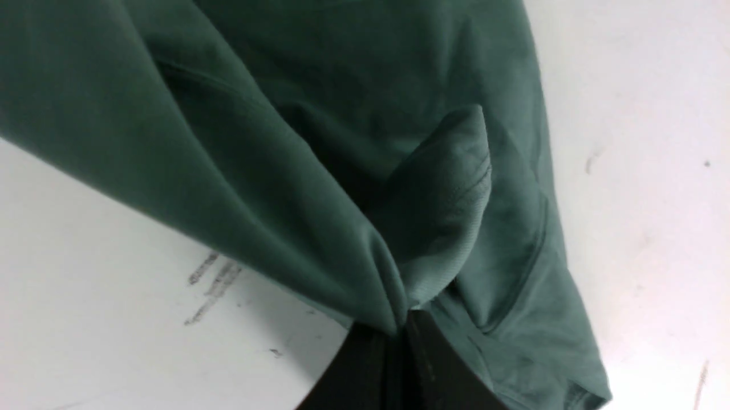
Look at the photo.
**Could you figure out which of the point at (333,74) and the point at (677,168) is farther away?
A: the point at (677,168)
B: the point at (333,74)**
A

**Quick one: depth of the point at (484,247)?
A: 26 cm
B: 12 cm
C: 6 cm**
A

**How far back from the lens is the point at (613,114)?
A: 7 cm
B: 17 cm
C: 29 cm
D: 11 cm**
C

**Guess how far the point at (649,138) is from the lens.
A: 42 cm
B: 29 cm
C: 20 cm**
B

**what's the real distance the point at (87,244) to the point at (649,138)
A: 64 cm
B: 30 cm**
B

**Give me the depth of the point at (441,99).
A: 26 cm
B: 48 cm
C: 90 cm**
A

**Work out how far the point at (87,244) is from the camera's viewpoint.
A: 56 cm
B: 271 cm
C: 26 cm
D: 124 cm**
C

